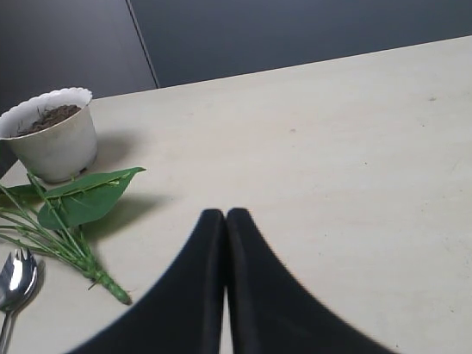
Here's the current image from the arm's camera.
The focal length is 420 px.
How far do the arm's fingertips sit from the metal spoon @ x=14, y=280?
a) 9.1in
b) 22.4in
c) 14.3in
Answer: c
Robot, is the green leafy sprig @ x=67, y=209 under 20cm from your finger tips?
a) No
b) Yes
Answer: a
